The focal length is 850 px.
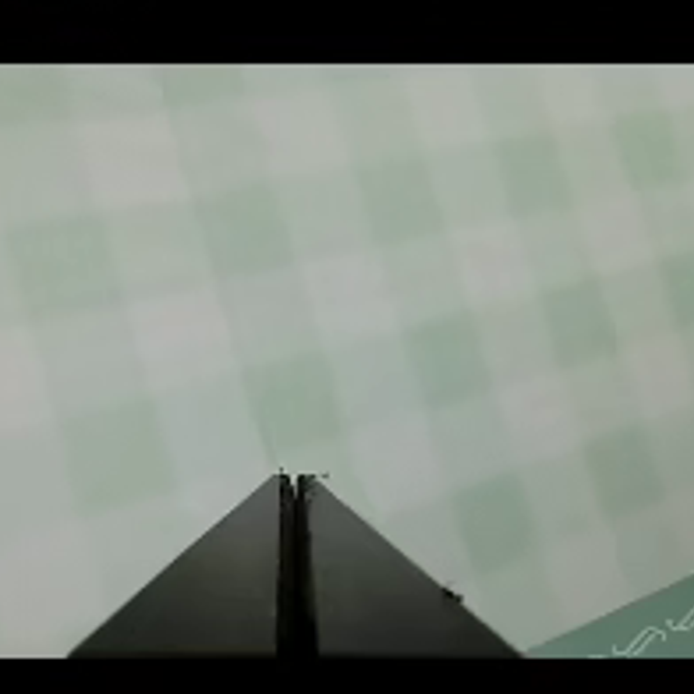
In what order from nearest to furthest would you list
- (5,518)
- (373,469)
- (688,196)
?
(5,518)
(373,469)
(688,196)

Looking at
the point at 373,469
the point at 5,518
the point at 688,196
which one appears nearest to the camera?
the point at 5,518

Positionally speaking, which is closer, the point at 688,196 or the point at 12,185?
the point at 12,185

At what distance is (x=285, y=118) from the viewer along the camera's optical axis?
1.230 ft

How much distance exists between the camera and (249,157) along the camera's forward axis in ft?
1.198

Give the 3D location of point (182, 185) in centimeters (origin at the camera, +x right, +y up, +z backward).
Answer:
(-6.8, 6.7, -35.1)

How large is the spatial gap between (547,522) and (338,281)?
0.483 feet

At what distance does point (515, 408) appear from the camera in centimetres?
39.8

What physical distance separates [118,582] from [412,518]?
127 millimetres

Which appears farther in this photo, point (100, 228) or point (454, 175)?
point (454, 175)

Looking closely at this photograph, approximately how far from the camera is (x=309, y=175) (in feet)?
1.230

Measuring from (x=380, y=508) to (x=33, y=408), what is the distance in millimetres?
148

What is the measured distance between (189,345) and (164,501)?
0.206ft

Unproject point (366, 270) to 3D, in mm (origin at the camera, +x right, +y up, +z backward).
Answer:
(9, 34, -378)

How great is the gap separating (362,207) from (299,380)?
0.280 feet

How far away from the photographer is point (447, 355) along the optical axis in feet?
1.272

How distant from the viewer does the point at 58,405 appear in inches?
12.47

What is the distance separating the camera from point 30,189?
326 mm

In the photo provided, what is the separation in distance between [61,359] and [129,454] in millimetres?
45

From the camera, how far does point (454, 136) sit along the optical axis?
409 millimetres

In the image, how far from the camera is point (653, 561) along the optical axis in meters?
0.414

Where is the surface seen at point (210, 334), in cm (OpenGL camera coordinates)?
(-5.6, 0.5, -34.5)

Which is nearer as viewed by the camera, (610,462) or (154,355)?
(154,355)
